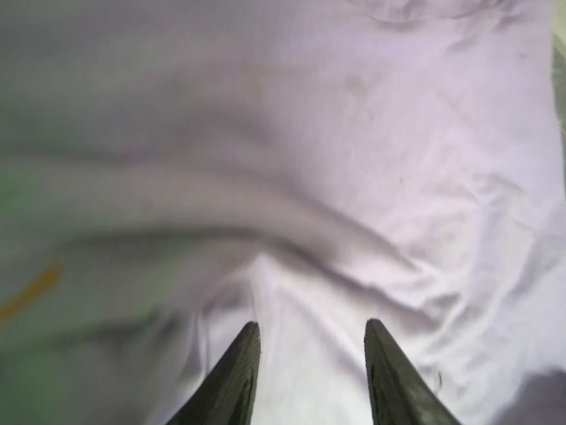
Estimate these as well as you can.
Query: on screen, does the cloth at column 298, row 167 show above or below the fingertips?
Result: above
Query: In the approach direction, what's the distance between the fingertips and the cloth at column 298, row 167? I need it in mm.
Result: 40
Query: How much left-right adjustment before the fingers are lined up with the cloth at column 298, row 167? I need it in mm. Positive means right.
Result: -5
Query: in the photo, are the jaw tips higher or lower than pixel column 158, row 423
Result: higher
